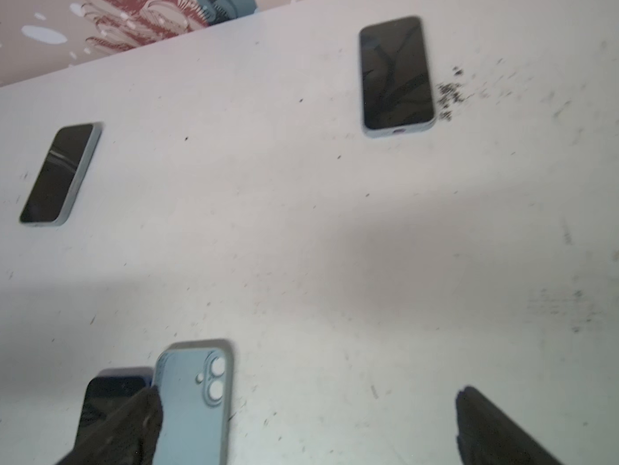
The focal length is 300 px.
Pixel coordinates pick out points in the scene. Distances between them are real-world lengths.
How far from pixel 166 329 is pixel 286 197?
170 mm

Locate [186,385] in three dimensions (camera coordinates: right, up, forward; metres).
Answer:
(-0.110, -0.128, 0.268)

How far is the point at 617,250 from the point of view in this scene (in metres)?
0.226

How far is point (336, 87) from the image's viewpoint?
0.356 m

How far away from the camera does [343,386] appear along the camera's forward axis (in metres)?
0.238

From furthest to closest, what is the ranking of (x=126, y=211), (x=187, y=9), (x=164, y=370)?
(x=187, y=9)
(x=126, y=211)
(x=164, y=370)

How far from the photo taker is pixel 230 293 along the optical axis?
292 millimetres

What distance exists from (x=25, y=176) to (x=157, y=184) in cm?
24.6

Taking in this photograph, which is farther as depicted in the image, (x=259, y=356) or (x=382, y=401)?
(x=259, y=356)

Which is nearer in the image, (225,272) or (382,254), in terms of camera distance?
(382,254)

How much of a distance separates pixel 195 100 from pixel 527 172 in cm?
39.6

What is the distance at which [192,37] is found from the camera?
1.536ft

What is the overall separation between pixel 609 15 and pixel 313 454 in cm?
47.3

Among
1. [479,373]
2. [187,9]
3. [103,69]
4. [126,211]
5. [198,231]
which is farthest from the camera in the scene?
[103,69]

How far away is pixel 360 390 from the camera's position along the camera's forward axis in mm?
234

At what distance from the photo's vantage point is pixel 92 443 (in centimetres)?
7.0

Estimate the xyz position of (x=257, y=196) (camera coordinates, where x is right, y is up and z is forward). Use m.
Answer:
(-0.057, 0.037, 0.326)

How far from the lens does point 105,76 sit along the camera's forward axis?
1.602 ft

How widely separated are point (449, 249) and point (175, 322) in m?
0.263

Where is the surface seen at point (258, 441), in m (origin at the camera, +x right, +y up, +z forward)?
(-0.040, -0.155, 0.238)

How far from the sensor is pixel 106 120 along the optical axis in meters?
0.445

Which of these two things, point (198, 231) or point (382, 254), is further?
point (198, 231)

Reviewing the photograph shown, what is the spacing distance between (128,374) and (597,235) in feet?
1.380
